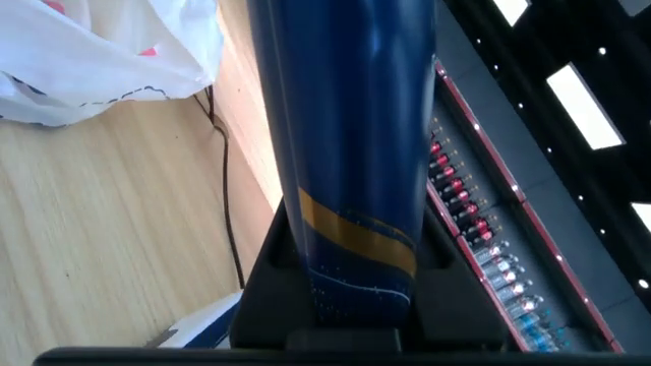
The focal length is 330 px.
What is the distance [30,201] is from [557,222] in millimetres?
2001

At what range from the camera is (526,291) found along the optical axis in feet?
5.073

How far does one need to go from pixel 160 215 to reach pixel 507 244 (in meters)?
1.690

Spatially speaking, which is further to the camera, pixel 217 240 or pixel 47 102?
pixel 217 240

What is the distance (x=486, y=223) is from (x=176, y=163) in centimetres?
162.4

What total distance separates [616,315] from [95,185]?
7.113 feet

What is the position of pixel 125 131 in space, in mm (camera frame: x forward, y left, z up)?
(282, 170, 45)

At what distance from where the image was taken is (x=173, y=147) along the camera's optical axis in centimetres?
33.6

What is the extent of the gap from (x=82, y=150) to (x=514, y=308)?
1.775 meters

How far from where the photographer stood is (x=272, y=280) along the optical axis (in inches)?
2.95

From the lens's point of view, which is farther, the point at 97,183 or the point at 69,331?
the point at 97,183

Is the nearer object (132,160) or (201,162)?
(132,160)

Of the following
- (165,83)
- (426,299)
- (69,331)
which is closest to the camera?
(426,299)

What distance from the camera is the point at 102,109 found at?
231 mm

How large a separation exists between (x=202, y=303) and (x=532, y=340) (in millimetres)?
1750

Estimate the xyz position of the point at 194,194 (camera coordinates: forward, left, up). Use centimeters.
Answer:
(32.8, 12.8, -1.0)

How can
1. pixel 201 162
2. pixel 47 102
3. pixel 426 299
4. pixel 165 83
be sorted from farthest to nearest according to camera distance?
pixel 201 162 > pixel 165 83 > pixel 47 102 > pixel 426 299

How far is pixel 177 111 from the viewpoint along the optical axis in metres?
0.391

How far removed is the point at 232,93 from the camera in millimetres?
518

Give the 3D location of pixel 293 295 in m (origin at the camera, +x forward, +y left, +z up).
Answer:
(0.072, 0.007, -0.024)

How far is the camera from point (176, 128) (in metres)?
0.365

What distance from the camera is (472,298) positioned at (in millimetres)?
70

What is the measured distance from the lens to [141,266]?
22.2 cm
